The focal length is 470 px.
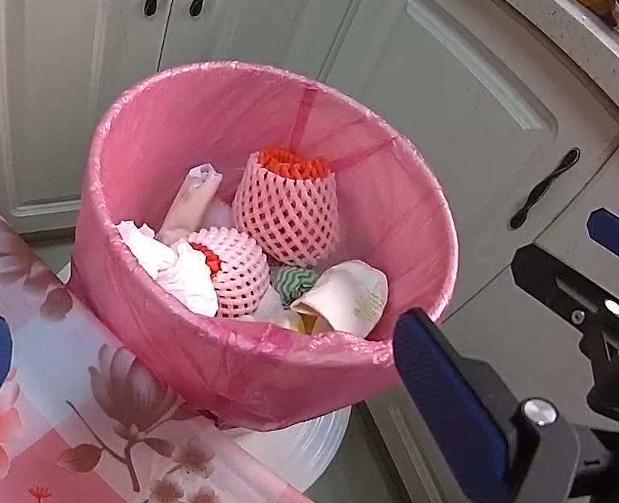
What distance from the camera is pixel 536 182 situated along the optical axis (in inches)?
19.90

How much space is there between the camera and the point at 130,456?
0.213 meters

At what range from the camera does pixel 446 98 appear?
0.586m

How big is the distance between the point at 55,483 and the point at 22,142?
576 millimetres

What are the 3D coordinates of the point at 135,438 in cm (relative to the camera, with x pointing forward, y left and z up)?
(21.9, 8.5, -10.1)

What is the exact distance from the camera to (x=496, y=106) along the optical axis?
0.527m

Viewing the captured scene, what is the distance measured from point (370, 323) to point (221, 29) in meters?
0.489

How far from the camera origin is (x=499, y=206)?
1.826 feet

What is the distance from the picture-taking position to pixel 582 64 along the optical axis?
0.395 metres

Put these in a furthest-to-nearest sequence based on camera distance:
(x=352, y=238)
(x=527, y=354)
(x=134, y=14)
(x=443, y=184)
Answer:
(x=443, y=184)
(x=527, y=354)
(x=134, y=14)
(x=352, y=238)

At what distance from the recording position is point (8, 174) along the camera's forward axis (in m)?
0.621

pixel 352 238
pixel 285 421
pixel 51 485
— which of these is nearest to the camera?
pixel 51 485

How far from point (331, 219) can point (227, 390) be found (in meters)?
0.182

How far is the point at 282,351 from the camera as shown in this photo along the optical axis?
7.91 inches

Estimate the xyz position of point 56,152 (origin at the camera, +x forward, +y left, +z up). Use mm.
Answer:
(639, 391, 149)

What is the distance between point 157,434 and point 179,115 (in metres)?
0.223

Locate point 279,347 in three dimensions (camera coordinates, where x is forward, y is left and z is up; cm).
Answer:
(20.1, 1.2, -4.2)

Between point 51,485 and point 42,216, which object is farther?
point 42,216

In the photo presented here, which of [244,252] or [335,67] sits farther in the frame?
[335,67]

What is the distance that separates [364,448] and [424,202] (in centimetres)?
71.4

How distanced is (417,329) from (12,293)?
22.8cm

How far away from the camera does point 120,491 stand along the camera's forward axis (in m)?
0.200

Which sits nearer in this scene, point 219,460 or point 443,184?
point 219,460
